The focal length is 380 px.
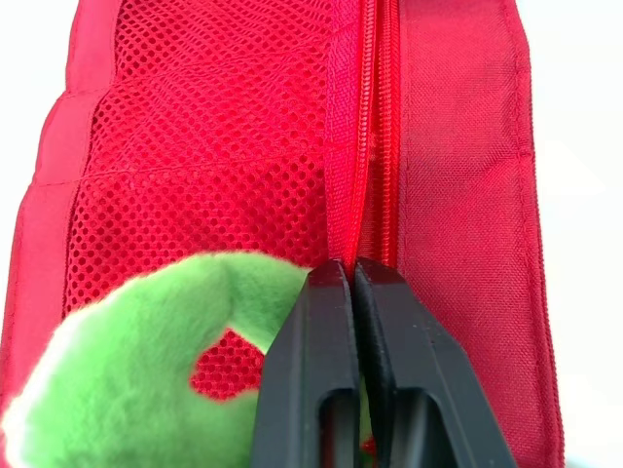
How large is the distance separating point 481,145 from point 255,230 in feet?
0.236

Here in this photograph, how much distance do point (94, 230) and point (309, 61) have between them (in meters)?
0.095

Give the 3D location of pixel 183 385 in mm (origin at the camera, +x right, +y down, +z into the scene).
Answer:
(-24, 28, 71)

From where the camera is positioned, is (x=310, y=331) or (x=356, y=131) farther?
(x=356, y=131)

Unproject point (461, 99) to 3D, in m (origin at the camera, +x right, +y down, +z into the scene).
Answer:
(0.045, -0.042, 0.116)

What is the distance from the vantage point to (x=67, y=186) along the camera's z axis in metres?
0.143

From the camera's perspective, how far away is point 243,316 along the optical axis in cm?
8.6

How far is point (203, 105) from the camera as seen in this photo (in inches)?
5.24

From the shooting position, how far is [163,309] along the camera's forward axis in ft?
0.233

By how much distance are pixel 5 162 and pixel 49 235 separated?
0.066 meters

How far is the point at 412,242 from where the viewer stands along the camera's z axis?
4.23 inches

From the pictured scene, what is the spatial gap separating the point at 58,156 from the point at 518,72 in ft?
0.552

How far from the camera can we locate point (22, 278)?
0.143m

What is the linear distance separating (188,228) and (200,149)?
0.027m

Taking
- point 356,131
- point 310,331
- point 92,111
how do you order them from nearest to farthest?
point 310,331 → point 356,131 → point 92,111

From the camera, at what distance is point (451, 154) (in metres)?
0.111

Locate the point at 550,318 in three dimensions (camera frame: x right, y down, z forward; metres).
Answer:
(0.060, 0.021, 0.096)

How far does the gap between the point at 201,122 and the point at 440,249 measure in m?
0.089

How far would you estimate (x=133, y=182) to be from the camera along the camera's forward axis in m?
0.133

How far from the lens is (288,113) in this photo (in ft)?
0.388

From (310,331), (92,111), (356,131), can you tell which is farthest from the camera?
(92,111)

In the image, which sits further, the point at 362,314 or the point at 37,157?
the point at 37,157
